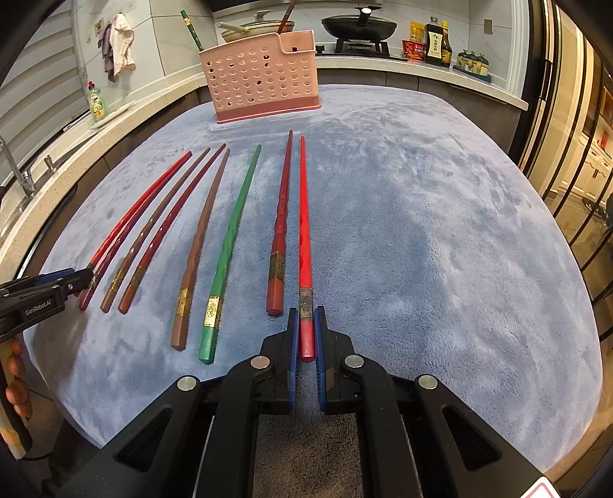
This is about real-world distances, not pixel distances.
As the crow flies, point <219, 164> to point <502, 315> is 29.6 centimeters.
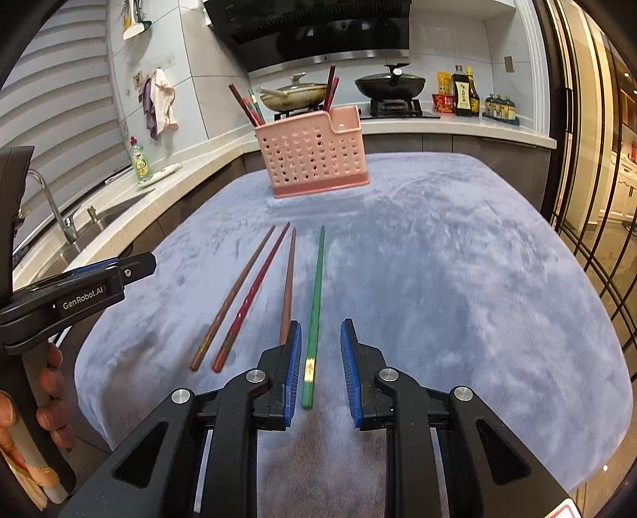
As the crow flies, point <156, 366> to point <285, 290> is 16.2 centimeters.
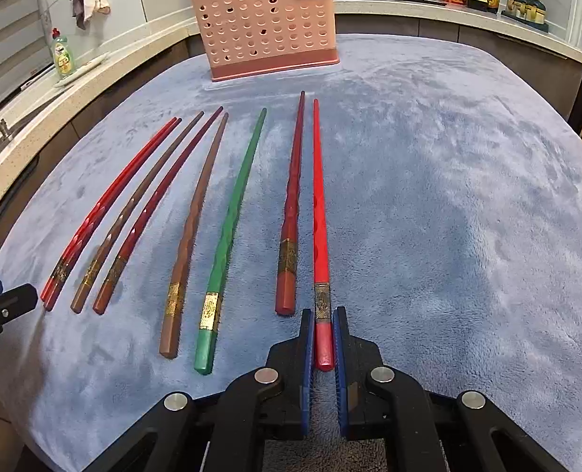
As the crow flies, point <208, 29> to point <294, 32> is 11.9 centimeters.
